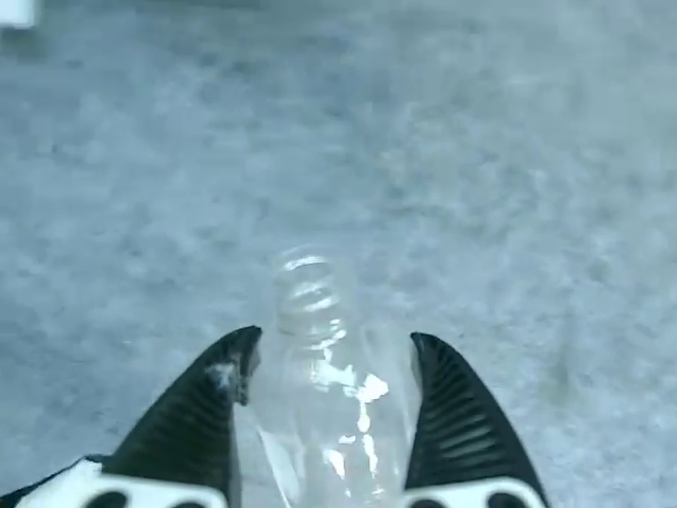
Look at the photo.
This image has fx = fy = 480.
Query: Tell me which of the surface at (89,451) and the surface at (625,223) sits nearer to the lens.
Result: the surface at (625,223)
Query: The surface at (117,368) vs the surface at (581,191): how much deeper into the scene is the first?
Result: around 3.2 cm
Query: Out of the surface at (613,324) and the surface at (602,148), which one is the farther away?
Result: the surface at (613,324)
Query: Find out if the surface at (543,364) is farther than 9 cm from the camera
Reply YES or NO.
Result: YES
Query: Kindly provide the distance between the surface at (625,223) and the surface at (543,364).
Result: around 6.7 cm
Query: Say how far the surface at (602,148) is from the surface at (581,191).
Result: around 1.6 cm
